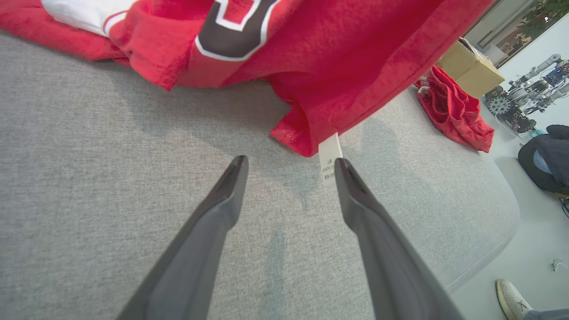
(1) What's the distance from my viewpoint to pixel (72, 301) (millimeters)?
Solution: 94 mm, roughly.
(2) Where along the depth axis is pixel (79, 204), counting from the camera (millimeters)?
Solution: The camera is 112 mm from pixel (79, 204).
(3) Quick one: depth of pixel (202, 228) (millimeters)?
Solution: About 70 mm from the camera.
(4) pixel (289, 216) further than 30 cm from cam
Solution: no
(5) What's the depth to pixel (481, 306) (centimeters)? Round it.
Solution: It's about 71 cm away.
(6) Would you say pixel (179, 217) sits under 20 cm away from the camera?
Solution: yes
